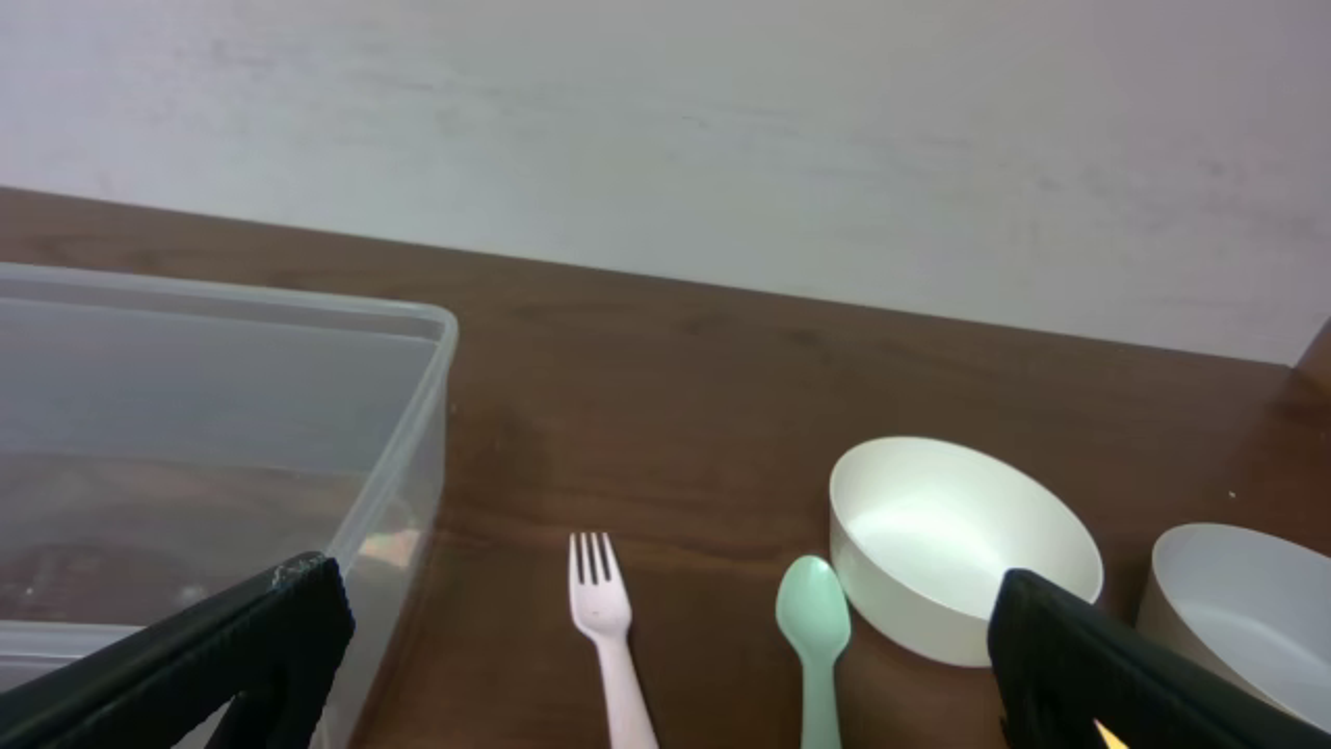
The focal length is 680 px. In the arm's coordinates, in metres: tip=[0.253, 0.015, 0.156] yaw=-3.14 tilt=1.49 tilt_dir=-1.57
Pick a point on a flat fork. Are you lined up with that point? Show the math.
Flat fork: at (606, 637)
Where the gripper would land, going straight down: below the image
Gap right in the image ≈ -0.013 m
Gap up in the image ≈ 0.126 m
Image right, in the arm's axes = (cos(yaw), sin(yaw)) = (cos(-3.14), sin(-3.14)) = (-1.000, -0.002)
Image up, in the arm's axes = (-sin(yaw), cos(yaw)) = (0.002, -1.000)
Move = gap right × image right + gap up × image up = -0.013 × (-1.000, -0.002) + 0.126 × (0.002, -1.000) = (0.013, -0.126) m
New position = tip + move = (0.253, 0.015) + (0.013, -0.126) = (0.266, -0.111) m
Length of the move = √(0.013² + (-0.126)²) = 0.127 m
Lined up (within 0.02 m)? 0.127 ≥ 0.02, so no
